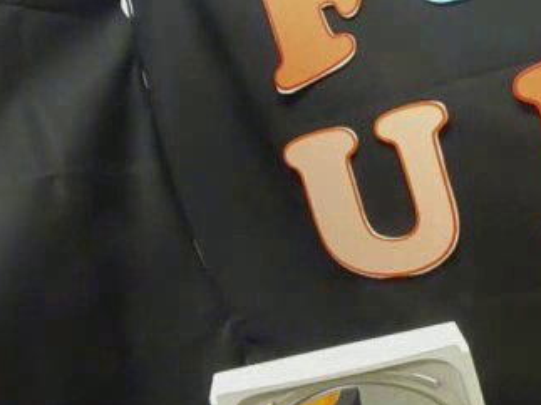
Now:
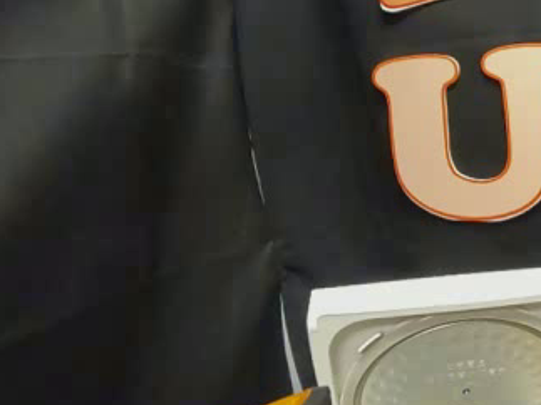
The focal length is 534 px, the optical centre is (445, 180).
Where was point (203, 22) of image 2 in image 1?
[125, 124]
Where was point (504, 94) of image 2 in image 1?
[401, 155]
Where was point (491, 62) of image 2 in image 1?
[383, 127]
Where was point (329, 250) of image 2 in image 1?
[287, 318]
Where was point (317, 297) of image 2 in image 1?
[218, 379]
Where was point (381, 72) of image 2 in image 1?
[289, 152]
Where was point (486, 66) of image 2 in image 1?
[379, 131]
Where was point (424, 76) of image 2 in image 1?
[327, 149]
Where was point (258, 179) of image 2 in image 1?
[207, 262]
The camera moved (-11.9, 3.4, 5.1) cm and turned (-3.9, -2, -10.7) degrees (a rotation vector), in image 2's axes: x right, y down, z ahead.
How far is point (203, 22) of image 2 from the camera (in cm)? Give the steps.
Same point in image 1: (125, 124)
Lens distortion: too large to triangulate
Estimated depth ≈ 92.6 cm
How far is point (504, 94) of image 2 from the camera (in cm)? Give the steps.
Same point in image 1: (401, 155)
Lens distortion: too large to triangulate
Estimated depth ≈ 82.8 cm
